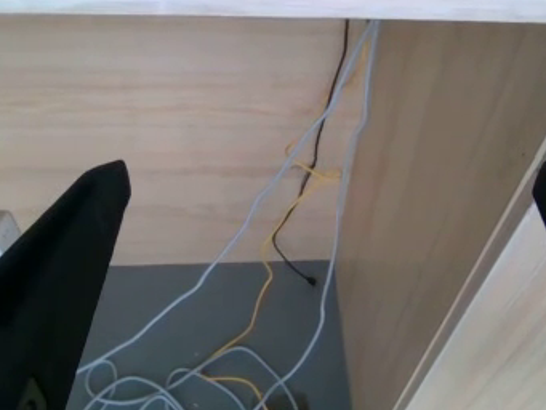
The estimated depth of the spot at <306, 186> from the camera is 105.4 cm.
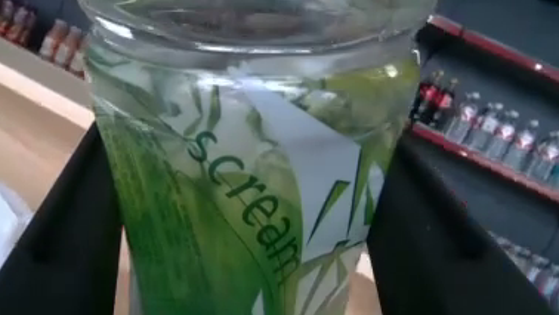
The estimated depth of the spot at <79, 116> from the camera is 42.4 cm.
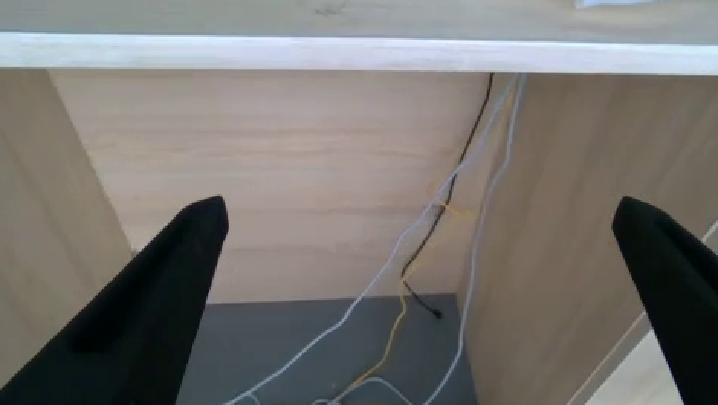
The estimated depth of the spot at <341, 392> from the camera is 107.7 cm.
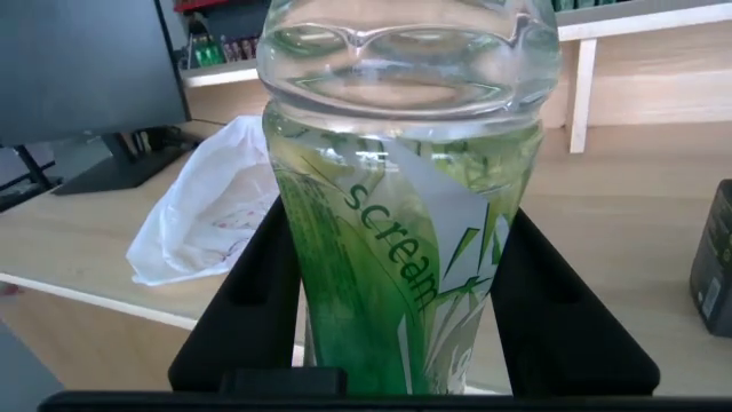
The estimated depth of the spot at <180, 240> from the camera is 50.0 cm.
